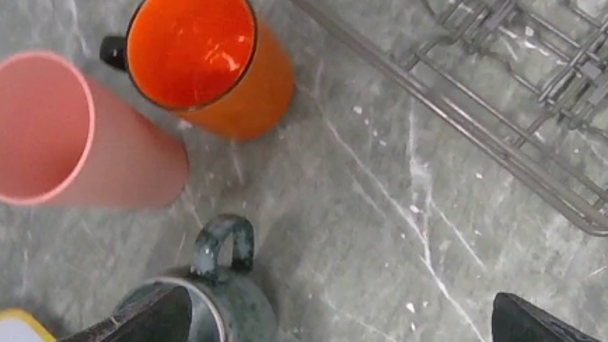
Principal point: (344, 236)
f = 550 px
Q1. How far is the pink tumbler from the fingertips along the camera's axes (x right, y down, z forward)? Express x, y, z in centimeters as the signed offset from the fingertips to it.
A1. (-19.2, -8.3, 20.6)

